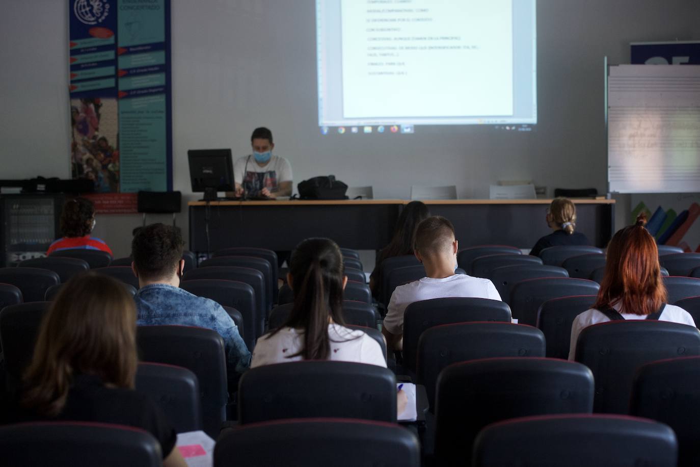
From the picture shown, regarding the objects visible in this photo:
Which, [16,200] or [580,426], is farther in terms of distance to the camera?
[16,200]

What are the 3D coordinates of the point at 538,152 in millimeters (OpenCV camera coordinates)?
(2282, -985, 8219)

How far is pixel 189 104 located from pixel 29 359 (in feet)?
20.3

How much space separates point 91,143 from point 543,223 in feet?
18.1

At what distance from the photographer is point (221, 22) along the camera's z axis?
8.23 m

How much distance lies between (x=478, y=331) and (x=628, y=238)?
0.83 meters

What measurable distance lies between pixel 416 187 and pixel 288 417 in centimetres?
617

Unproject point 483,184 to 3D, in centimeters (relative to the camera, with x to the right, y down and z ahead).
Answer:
(163, -59, 828)

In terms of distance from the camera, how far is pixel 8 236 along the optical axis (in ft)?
26.8

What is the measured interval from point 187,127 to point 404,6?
9.84 ft

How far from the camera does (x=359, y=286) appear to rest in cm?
329

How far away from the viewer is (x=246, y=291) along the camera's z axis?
314cm

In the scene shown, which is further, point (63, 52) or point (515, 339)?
point (63, 52)

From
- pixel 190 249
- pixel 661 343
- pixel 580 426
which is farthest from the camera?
pixel 190 249

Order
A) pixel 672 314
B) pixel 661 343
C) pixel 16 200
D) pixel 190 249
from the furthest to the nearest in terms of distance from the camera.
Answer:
pixel 16 200, pixel 190 249, pixel 672 314, pixel 661 343

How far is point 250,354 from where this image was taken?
8.95 feet

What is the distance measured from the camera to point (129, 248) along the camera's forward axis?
27.9 ft

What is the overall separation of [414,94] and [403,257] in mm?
3892

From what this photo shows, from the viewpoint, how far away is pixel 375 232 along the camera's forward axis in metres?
6.84

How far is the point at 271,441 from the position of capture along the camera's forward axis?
1.22m

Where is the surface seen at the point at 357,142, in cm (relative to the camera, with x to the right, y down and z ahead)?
(10, -111, 824)

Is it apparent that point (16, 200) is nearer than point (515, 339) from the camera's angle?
No

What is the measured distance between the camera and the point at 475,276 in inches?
171
